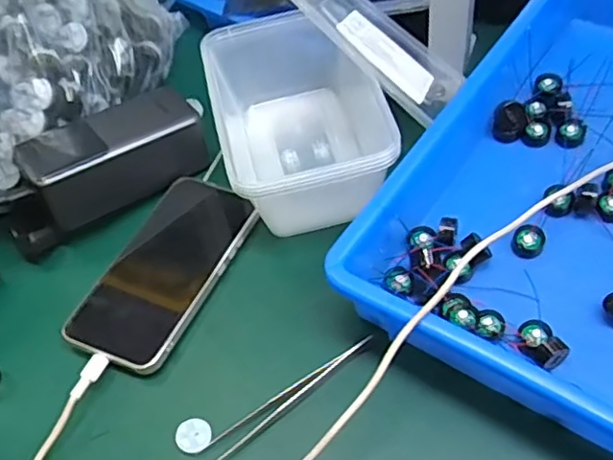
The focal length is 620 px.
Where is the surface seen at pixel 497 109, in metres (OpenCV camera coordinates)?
(0.143, -0.086, 0.473)

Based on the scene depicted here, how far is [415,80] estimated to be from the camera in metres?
0.498

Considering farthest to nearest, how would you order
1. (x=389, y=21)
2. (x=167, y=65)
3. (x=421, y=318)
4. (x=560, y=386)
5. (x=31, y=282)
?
(x=167, y=65)
(x=389, y=21)
(x=31, y=282)
(x=421, y=318)
(x=560, y=386)

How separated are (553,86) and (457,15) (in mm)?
92

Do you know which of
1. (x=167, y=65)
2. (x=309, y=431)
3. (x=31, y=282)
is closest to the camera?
(x=309, y=431)

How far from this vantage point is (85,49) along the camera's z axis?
524 millimetres

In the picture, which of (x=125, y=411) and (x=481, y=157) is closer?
(x=125, y=411)

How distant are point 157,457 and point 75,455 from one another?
0.163ft

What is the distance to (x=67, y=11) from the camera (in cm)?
53.2

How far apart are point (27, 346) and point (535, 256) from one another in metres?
0.358

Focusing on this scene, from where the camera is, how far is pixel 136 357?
1.314ft

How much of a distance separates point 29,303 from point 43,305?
0.012m

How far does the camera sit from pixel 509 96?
0.472m

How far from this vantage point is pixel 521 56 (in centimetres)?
46.4

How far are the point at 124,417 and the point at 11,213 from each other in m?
0.199

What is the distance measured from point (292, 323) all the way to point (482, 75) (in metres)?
0.215

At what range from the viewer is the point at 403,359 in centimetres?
38.0

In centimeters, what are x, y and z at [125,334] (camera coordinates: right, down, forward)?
(-11.9, 7.1, 41.0)

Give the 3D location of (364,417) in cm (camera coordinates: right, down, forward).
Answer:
(3.5, 11.4, 35.9)

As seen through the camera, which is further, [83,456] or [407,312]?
[83,456]

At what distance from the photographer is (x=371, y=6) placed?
530 mm

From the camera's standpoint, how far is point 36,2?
0.524m
